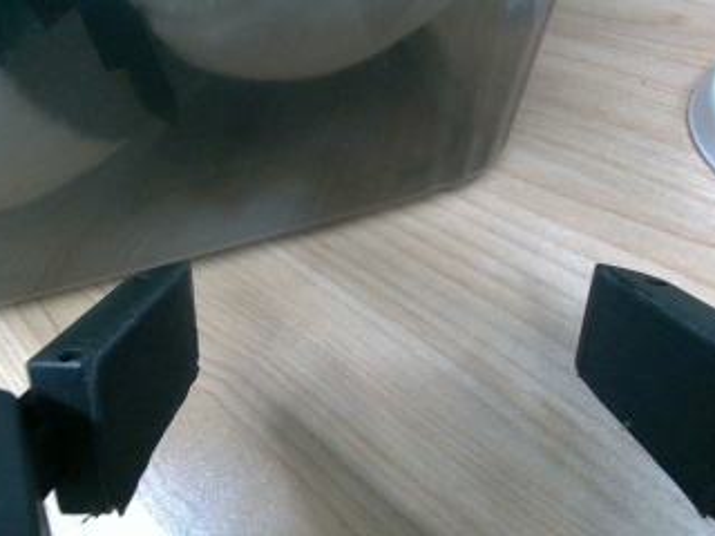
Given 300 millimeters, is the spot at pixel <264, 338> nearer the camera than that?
Yes.
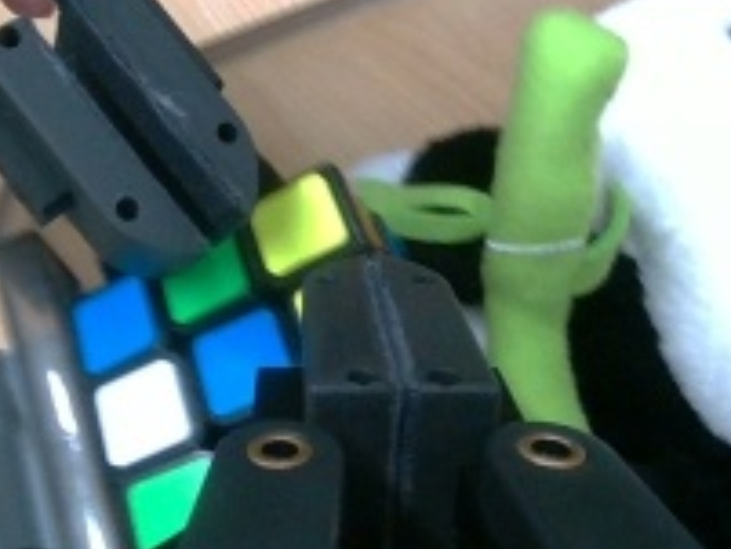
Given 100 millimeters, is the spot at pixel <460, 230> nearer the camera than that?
No.
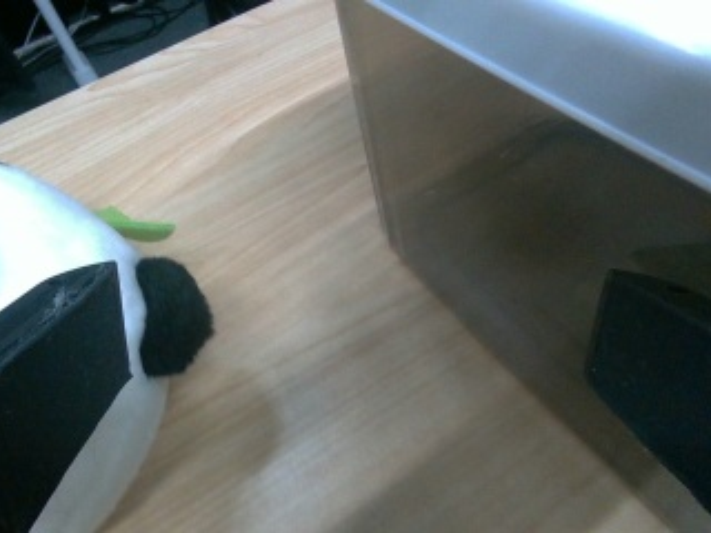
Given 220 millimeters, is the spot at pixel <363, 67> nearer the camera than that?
Yes.
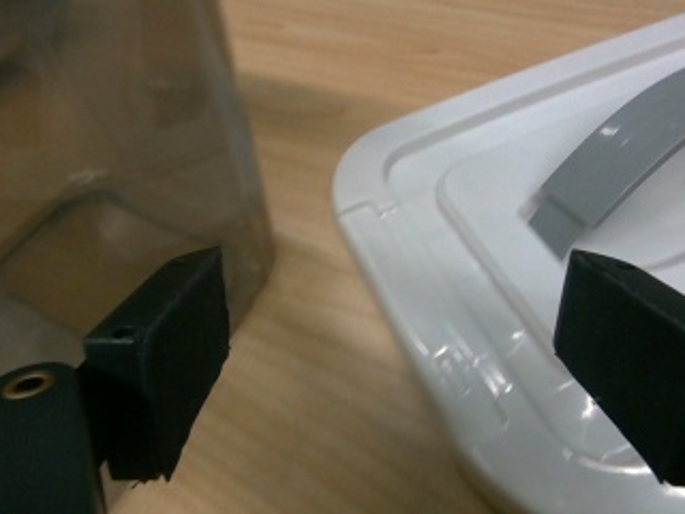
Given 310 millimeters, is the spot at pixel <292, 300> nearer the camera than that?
Yes.
